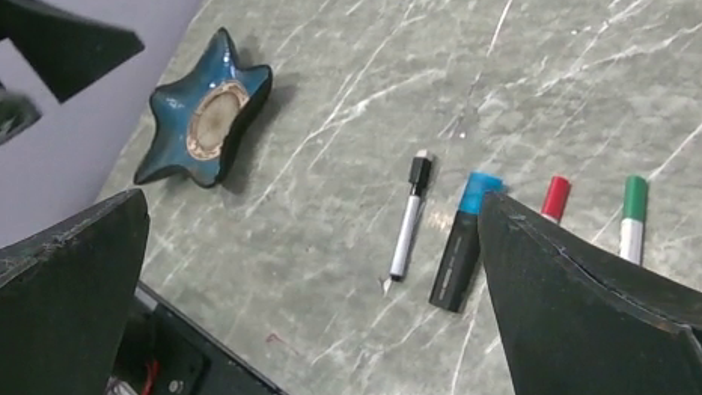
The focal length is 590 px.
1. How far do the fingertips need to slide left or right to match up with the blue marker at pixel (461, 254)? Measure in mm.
101 right
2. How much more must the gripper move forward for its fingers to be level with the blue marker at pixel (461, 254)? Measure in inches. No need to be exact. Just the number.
5
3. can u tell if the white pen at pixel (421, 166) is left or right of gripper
right
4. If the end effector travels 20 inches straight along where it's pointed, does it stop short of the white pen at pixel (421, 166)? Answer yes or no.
no
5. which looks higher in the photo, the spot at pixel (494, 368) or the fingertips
the fingertips
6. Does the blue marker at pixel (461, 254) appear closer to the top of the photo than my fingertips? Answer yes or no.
no
